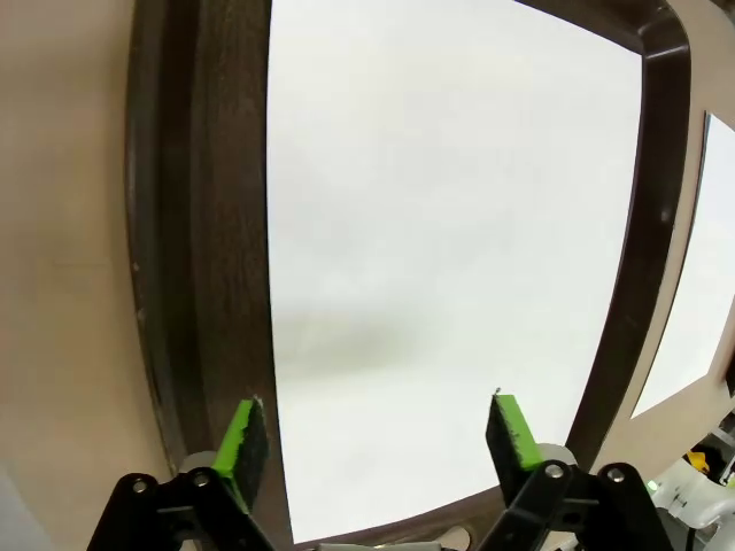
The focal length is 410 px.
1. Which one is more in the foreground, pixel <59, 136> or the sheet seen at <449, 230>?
pixel <59, 136>
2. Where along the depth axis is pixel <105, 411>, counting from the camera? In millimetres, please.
148 millimetres
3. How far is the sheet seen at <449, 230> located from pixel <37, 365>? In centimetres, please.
18.8 centimetres
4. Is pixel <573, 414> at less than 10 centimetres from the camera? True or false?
false
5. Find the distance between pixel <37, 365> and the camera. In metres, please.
0.129 metres
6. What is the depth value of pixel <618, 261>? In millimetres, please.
237 millimetres
